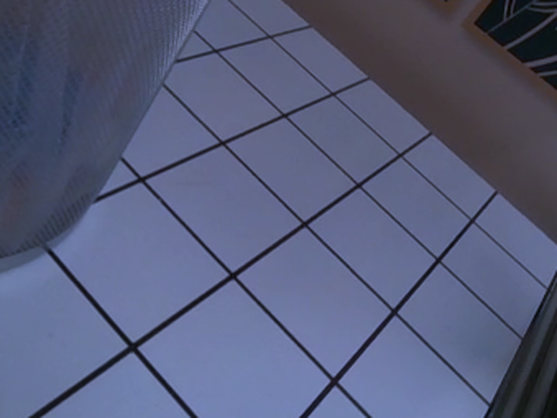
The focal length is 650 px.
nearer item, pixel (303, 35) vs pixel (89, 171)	pixel (89, 171)
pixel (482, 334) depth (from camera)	22.0 inches
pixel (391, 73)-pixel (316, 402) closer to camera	pixel (316, 402)
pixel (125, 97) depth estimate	12.5 inches
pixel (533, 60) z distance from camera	29.2 inches
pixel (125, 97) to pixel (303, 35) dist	19.5 inches
